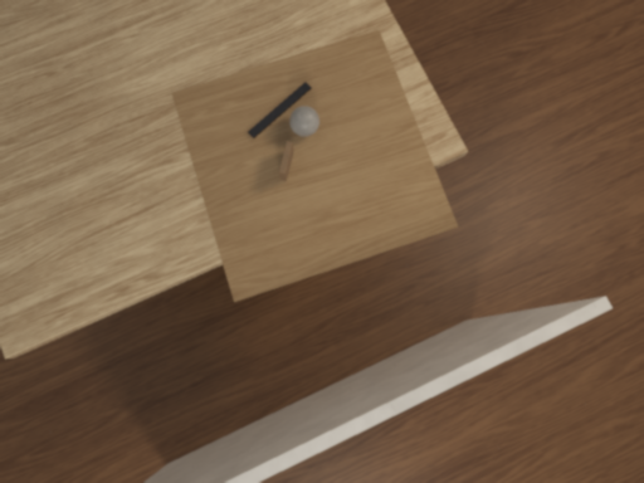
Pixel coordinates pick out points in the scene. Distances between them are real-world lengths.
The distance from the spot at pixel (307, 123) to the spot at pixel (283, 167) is 9.5 centimeters.
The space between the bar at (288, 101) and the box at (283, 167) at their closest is 6.3 centimeters.
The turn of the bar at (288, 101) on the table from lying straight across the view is 44 deg.
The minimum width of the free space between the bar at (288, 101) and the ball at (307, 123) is 2.8 centimeters.
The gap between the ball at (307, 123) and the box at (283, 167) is 2.6 centimeters.
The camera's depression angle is 78 deg.
